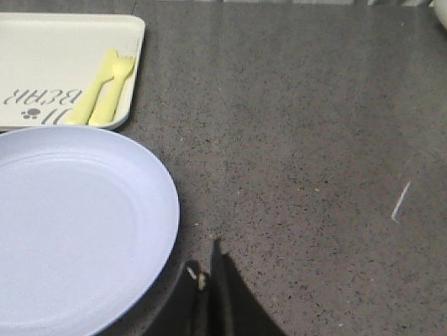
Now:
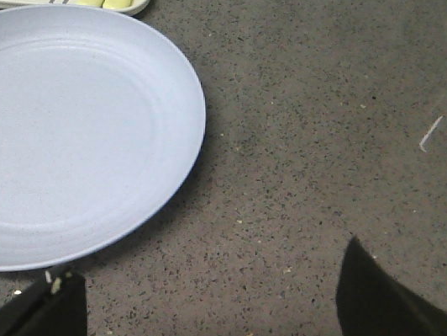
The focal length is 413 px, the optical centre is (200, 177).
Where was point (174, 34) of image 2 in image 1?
[151, 141]
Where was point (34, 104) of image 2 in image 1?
[28, 211]
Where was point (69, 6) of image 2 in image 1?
[59, 126]
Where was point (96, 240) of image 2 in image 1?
[85, 330]
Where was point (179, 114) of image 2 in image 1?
[157, 210]
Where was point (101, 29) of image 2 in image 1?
[86, 143]
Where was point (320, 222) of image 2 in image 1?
[289, 297]
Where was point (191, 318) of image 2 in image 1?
out of view
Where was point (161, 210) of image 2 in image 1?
[144, 297]
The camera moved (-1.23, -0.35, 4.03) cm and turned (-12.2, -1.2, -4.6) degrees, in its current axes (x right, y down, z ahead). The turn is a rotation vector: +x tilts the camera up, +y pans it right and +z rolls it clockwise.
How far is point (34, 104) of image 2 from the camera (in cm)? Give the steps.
Match in image 1: (28, 211)
Lens distortion: small
Without the rotation = (28, 211) rotated by (12.2, 1.2, 4.6) degrees = (38, 109)
Shift in y = 109 - 104 = 5 px, too small to triangulate
Depth ~ 31.8 cm
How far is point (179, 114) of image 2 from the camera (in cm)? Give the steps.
Match in image 1: (157, 210)
Lens distortion: small
Without the rotation = (157, 210) rotated by (12.2, 1.2, 4.6) degrees = (167, 119)
Shift in x = 167 - 179 = -12 px
Pixels from centre = 167 - 200 = -33 px
Depth = (focal length * move right - pixels from centre * move ahead) / shift = (413 * (-1.23) - (-33) * 4.03) / (-12) = (-507.99 - (-132.99)) / (-12) = -375 / (-12) = 31.2 cm
